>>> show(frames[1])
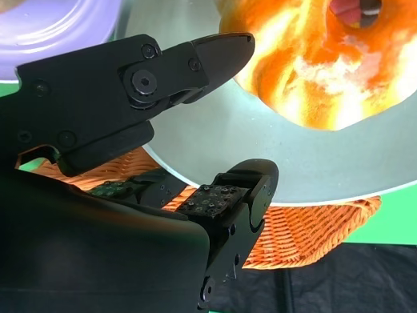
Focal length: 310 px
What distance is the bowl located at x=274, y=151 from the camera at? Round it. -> 23 cm
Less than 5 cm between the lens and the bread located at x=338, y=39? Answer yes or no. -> No
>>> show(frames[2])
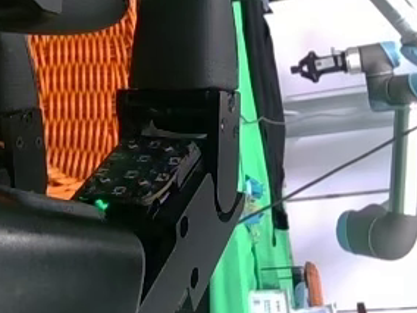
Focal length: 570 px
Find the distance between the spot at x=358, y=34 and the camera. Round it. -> 219 cm
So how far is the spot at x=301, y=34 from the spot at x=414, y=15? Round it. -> 54 cm
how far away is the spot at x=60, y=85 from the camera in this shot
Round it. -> 43 cm
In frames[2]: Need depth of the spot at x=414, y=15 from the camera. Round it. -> 175 cm
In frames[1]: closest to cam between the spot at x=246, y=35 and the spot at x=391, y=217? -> The spot at x=246, y=35
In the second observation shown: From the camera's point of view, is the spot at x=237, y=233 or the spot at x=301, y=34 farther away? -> The spot at x=301, y=34
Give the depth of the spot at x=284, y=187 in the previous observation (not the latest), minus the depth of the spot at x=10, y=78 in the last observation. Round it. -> 8 cm
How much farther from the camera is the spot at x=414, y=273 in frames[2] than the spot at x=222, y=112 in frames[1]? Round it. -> 183 cm
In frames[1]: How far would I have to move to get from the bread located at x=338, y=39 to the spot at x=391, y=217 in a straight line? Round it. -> 42 cm
